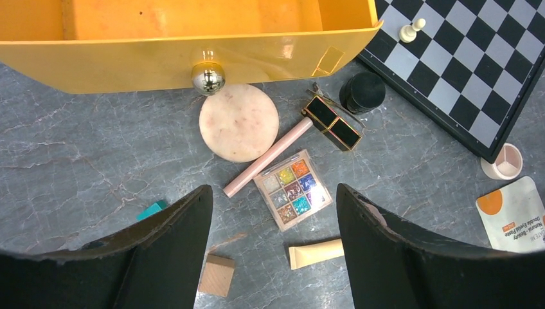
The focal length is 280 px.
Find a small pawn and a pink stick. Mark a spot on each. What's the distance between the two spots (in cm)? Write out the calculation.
Small pawn: at (407, 32), depth ≈ 33.7 cm
Pink stick: at (299, 129), depth ≈ 32.4 cm
Difference in the image plane ≈ 17.9 cm
Depth difference = 33.7 - 32.4 = 1.3 cm
Distance = sqrt(difference in the image plane^2 + depth difference^2) = sqrt(17.9^2 + 1.3^2) = 17.9 cm
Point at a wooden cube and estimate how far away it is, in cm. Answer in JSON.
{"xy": [218, 270], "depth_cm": 27.9}
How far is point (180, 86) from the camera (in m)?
0.215
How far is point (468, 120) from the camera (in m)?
0.355
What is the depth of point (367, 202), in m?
0.110
